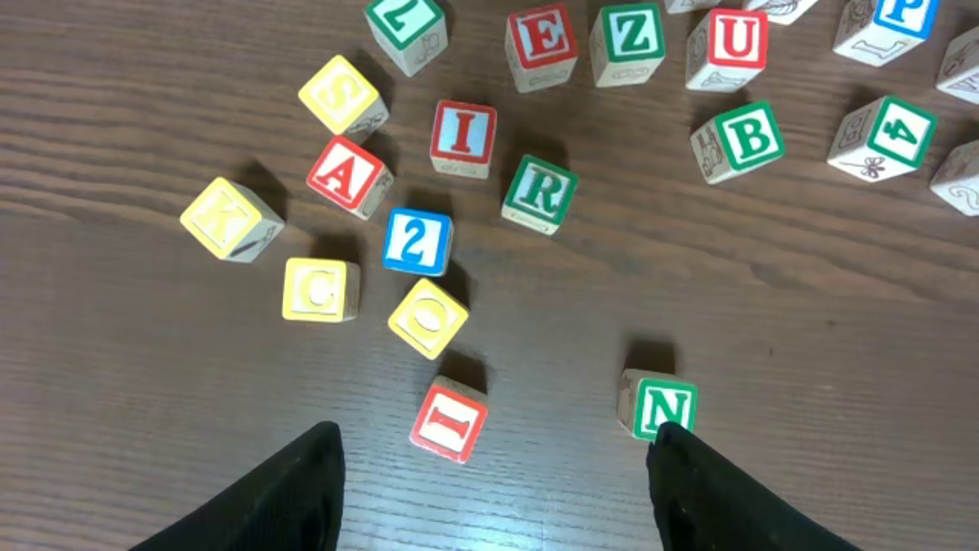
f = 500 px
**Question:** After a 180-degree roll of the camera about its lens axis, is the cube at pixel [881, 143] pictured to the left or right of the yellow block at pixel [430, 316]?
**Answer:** left

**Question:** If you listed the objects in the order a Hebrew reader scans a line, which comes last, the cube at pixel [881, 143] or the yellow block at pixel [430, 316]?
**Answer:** the yellow block

